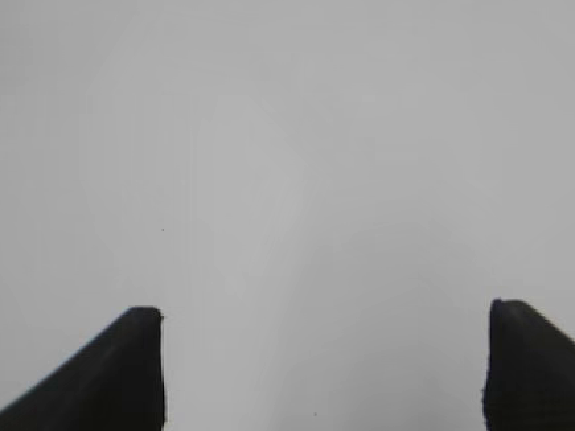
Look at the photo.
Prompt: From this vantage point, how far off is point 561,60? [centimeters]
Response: It's roughly 50.8 cm from the lens.

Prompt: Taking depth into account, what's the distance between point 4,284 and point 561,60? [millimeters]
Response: Roughly 430 mm in a straight line.

